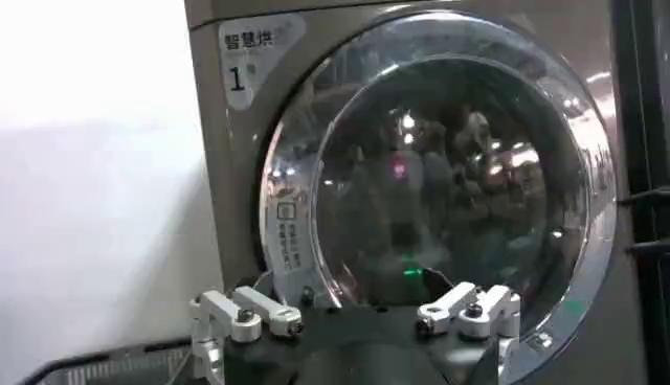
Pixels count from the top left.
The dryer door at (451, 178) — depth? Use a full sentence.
The dryer door at (451, 178) is at a depth of 52.6 cm.
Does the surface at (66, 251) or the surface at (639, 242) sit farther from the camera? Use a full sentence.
Looking at the surface at (66, 251) and the surface at (639, 242), the one further back is the surface at (66, 251).
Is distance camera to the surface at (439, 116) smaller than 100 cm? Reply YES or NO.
YES.
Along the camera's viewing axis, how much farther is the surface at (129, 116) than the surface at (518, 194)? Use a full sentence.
From the camera, the surface at (129, 116) is more distant than the surface at (518, 194) by 62.7 cm.
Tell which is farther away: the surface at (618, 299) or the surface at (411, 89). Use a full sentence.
Of the surface at (618, 299) and the surface at (411, 89), the one farther from the camera is the surface at (618, 299).
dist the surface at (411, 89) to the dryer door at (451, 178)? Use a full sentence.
The actual distance between the surface at (411, 89) and the dryer door at (451, 178) is close to 14.6 cm.
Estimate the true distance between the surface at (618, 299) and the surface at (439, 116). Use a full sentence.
A straight line from the surface at (618, 299) to the surface at (439, 116) would be 43.1 cm long.
